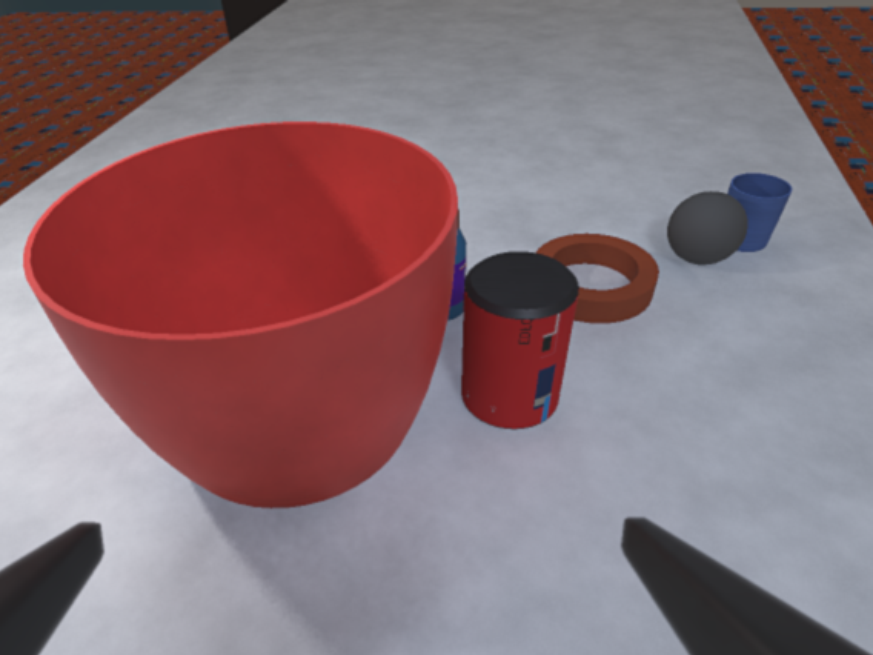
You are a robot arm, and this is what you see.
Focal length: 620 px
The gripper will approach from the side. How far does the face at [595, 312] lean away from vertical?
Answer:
Approx. 0°
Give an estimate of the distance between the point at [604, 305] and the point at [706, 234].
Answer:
Approx. 4.7 in
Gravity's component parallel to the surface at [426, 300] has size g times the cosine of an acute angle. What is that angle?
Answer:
Approx. 2°
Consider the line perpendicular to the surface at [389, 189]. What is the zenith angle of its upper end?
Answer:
Approx. 87°
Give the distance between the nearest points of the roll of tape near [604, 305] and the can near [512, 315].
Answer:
Approx. 3.0 in
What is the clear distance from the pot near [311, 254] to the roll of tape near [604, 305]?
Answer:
Approx. 5.4 in
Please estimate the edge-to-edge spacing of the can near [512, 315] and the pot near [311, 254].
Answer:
Approx. 0.4 in
